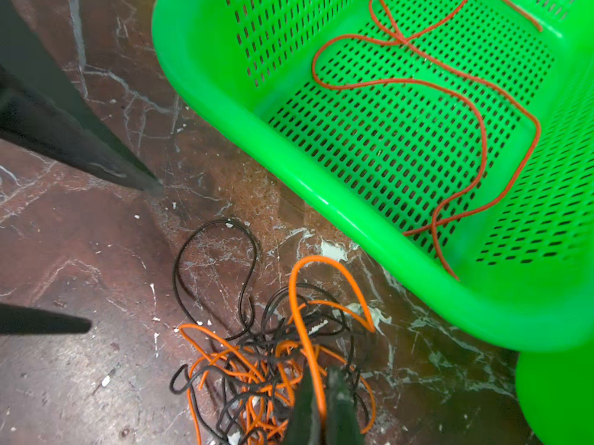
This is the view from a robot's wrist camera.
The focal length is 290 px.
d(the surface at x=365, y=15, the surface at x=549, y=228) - 240 millimetres.
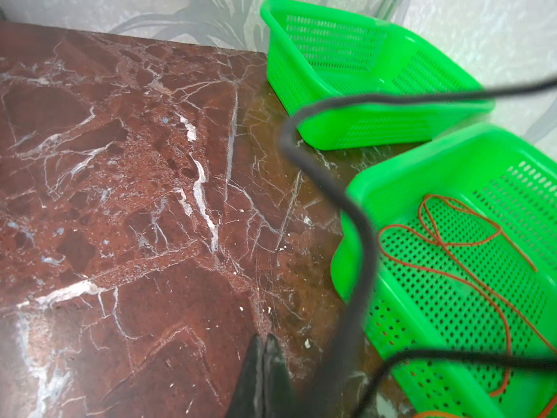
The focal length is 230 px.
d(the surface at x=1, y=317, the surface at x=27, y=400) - 57 millimetres.
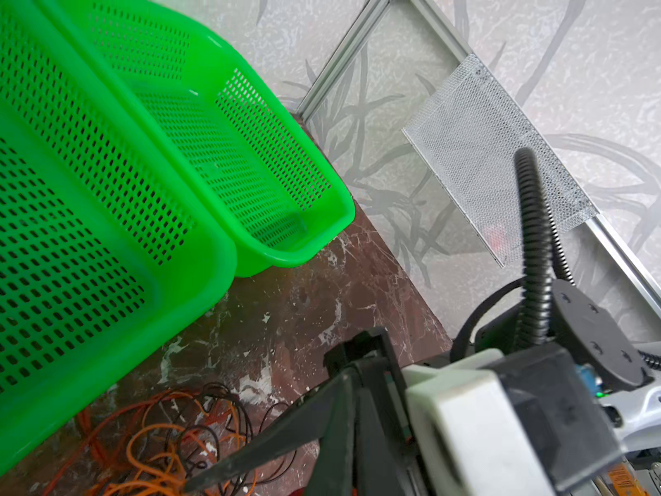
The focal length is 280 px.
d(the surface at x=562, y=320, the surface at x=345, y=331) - 341 millimetres.
